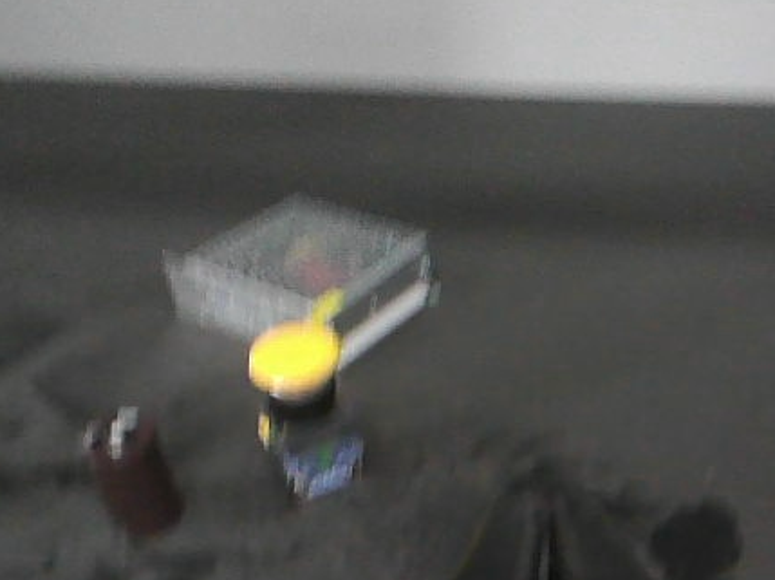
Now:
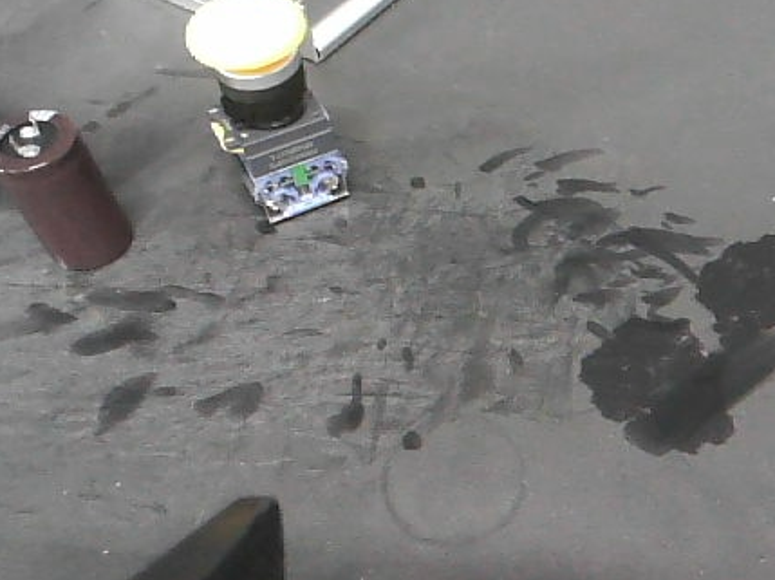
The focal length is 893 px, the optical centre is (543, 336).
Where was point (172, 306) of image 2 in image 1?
[213, 567]
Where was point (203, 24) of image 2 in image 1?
[260, 349]
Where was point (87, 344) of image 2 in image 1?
out of view
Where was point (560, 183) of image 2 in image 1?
[536, 462]
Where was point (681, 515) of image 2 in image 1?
out of view
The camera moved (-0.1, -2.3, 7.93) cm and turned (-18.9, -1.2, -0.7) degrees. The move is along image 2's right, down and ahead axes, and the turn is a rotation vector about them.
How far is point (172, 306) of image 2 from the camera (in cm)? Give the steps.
Same point in image 1: (213, 567)
Lens distortion: small
Without the rotation = (213, 567) rotated by (18.9, 1.2, 0.7) degrees = (242, 263)
Parallax in x = 242 - 172 = 70 px
Pixels from centre = 242 - 543 = -301 px
Depth = (focal length * move right - pixels from centre * move ahead) / parallax = (893 * (-0.1) - (-301) * 7.93) / 70 = (-89.3 - (-2386.93)) / 70 = 2297.63 / 70 = 32.8 cm
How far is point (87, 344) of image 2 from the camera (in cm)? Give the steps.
Same point in image 1: out of view, so can't triangulate
Estimated depth ~ 31.2 cm
